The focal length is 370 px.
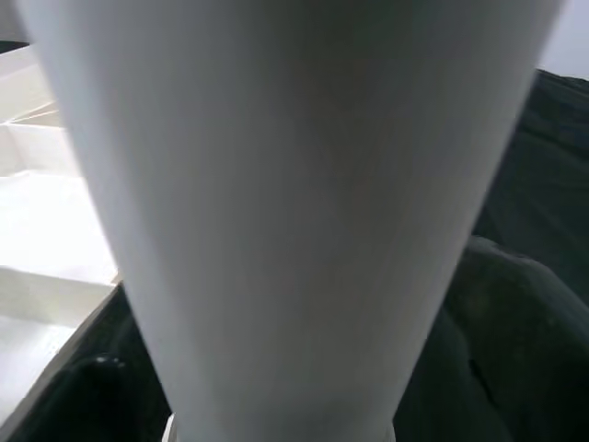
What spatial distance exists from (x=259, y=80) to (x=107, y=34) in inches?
0.62

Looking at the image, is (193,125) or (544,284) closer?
(193,125)

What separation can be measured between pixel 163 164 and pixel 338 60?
2.3 cm

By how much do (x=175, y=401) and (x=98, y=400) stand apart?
12 millimetres

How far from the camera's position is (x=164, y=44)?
37 mm

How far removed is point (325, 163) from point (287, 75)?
0.011 m

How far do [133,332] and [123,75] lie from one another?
0.042 m

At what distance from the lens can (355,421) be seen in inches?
2.45

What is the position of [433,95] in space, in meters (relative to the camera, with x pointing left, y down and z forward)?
(-0.015, -0.013, 0.041)

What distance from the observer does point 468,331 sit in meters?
0.072

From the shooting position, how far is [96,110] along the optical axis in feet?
0.141

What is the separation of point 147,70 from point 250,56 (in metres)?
0.011

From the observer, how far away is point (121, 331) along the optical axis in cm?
6.1

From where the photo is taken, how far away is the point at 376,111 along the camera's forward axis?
41 millimetres

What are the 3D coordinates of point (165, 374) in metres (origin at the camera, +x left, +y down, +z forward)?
(0.022, 0.027, 0.063)

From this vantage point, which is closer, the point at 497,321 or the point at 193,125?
the point at 193,125

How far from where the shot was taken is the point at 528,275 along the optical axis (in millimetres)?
64

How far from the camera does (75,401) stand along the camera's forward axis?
5.5 cm

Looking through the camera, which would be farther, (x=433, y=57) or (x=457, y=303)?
(x=457, y=303)

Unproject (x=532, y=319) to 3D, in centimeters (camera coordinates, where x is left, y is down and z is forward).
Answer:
(-4.0, 1.7, 6.2)

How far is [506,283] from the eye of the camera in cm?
6.5
